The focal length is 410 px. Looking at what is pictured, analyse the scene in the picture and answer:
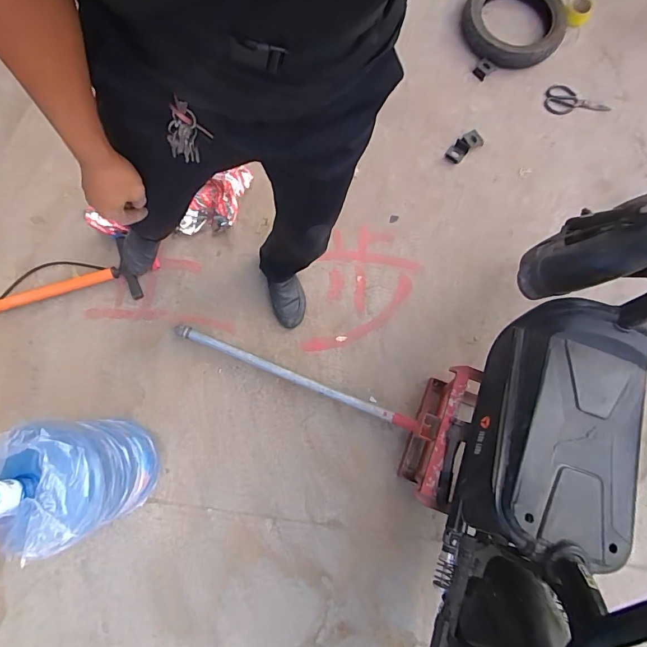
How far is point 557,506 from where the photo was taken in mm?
759

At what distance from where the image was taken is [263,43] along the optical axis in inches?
14.66

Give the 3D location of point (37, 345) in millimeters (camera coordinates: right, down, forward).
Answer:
(-855, 65, 1170)

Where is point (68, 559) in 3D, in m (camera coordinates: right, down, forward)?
(-0.699, 0.646, 1.061)

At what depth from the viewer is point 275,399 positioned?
1195mm

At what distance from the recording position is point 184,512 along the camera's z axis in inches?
43.73

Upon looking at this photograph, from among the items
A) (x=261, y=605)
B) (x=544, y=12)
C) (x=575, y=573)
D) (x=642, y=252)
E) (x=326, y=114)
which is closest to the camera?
(x=326, y=114)

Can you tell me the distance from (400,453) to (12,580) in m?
1.127

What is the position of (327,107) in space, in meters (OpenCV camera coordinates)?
(0.004, -0.264, 0.505)

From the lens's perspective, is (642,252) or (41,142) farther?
(41,142)

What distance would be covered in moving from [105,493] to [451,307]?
1040 millimetres

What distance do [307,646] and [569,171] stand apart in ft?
5.375

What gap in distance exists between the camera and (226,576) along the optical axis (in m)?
1.085

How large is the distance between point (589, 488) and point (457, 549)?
27.8cm

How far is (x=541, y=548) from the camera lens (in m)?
0.742

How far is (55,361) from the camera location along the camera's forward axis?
116.1cm

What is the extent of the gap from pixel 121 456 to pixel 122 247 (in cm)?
64.4

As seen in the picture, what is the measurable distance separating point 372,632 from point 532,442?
74.3 centimetres

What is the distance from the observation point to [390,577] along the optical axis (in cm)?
113.1

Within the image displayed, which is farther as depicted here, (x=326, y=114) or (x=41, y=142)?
(x=41, y=142)

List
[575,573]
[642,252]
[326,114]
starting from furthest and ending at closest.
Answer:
[642,252] → [575,573] → [326,114]

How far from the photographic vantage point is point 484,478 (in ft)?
2.758
